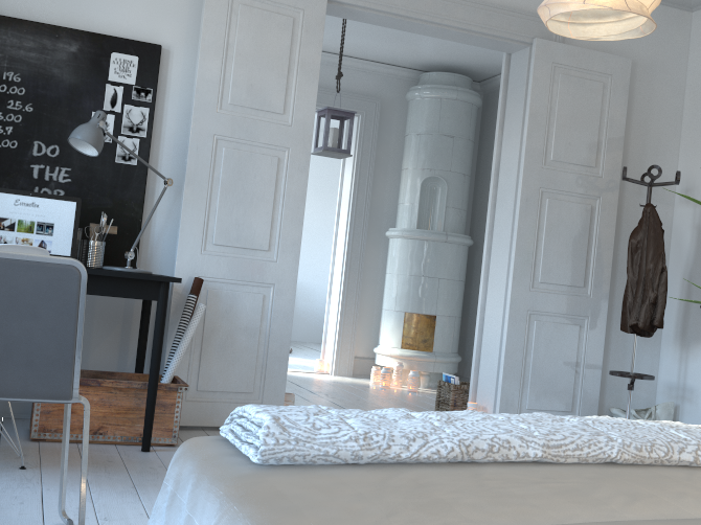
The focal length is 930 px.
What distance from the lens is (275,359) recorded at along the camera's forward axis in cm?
486

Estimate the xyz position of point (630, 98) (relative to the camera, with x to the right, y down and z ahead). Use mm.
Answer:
(1722, -1008, 5671)

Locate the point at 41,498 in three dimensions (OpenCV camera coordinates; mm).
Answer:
(-1015, 774, 3069)

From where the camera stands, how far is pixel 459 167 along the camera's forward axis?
8012mm

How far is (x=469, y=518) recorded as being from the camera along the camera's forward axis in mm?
1082

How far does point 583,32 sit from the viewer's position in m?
2.72

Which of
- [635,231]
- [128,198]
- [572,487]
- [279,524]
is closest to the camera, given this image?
[279,524]

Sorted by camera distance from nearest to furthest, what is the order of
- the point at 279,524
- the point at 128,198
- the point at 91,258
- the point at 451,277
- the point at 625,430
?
the point at 279,524 < the point at 625,430 < the point at 91,258 < the point at 128,198 < the point at 451,277

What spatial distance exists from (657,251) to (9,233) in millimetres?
3392

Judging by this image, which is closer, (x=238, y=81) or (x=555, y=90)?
(x=238, y=81)

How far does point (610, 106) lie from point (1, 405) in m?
3.76

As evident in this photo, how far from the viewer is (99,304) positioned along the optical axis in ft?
15.3

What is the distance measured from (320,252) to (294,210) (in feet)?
24.5

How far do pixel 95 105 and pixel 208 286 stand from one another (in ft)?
3.44

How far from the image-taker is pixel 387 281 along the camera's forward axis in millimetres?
8109

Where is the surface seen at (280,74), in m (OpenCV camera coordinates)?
(-0.36, -0.98, 4.83)

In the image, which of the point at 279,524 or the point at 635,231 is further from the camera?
the point at 635,231

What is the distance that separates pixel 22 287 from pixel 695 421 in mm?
4295

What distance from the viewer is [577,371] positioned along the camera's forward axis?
548cm

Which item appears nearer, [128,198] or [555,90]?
[128,198]

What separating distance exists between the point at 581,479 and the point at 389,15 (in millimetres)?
4182

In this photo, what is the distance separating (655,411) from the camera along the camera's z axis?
18.1 ft

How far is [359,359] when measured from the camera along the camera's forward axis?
831 centimetres
